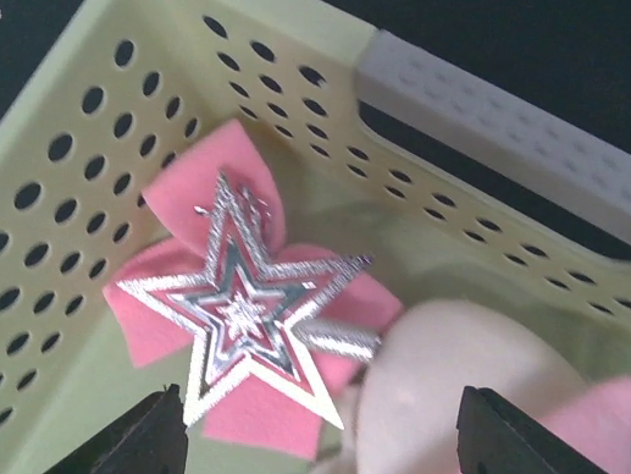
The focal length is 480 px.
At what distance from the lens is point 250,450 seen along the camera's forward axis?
0.552 ft

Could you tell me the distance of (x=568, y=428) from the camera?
13.6cm

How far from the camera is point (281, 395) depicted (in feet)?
0.549

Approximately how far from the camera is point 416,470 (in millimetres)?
146

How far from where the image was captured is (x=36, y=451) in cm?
17.6

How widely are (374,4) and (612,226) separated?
13.9 cm

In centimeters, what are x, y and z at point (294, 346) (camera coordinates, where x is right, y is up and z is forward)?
(-0.7, -3.7, 16.1)

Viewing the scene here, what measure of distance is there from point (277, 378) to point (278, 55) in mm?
103

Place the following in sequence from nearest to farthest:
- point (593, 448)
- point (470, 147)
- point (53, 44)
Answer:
point (470, 147), point (593, 448), point (53, 44)

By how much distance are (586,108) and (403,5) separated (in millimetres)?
82

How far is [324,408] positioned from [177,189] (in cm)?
8.8

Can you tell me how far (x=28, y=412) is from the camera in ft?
0.561

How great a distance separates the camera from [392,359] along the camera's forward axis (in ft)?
0.521

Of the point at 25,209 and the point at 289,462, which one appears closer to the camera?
the point at 25,209

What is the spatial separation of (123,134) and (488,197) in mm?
106

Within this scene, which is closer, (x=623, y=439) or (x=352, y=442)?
(x=623, y=439)

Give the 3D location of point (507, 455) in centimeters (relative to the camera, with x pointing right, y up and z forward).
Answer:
(2.9, -3.3, 7.1)

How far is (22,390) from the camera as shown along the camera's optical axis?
16.4cm

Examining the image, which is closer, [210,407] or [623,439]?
[623,439]

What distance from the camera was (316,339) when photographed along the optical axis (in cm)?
15.8

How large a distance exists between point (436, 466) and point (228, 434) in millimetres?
72

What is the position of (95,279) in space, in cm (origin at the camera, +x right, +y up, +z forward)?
(-7.7, -1.5, 16.6)

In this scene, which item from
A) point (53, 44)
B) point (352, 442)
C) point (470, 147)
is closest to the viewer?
point (470, 147)
